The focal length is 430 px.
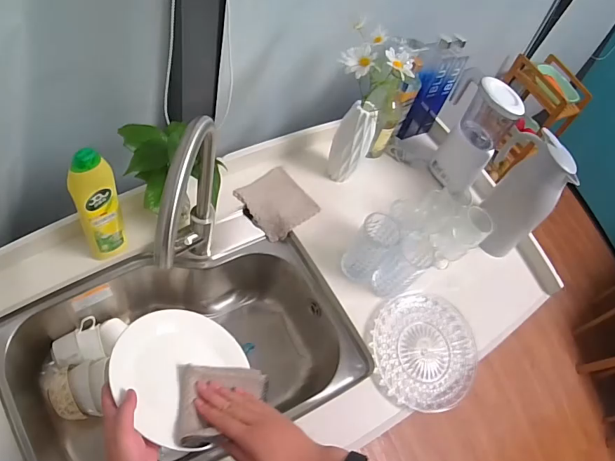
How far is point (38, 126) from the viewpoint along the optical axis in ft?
2.27

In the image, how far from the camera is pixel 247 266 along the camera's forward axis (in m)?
0.81

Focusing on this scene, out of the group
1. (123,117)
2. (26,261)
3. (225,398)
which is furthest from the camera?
(123,117)

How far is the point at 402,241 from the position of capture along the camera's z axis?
0.74 metres

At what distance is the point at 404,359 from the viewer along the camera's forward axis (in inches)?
30.20

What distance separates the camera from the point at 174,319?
557 millimetres

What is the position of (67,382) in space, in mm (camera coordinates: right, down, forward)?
(-429, 269, 657)

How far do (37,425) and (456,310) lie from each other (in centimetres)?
87.1

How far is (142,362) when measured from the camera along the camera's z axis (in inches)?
19.43

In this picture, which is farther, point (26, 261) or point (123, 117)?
point (123, 117)

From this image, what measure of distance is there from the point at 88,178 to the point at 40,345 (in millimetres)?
409

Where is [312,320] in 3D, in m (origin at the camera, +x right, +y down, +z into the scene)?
(0.013, 0.176, 0.841)

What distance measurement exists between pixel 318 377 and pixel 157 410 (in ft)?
1.42

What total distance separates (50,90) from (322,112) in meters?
0.69

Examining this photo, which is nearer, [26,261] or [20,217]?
[26,261]

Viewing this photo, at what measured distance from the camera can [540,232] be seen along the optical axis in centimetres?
297.1

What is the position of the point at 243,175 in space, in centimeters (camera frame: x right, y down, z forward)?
(-12.5, -11.1, 86.8)

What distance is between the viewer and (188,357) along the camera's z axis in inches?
20.90

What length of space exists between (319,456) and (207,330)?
0.23 meters

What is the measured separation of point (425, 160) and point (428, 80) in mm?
203

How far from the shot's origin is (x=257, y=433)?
0.46m

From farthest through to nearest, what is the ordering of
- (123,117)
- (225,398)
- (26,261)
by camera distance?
(123,117), (26,261), (225,398)
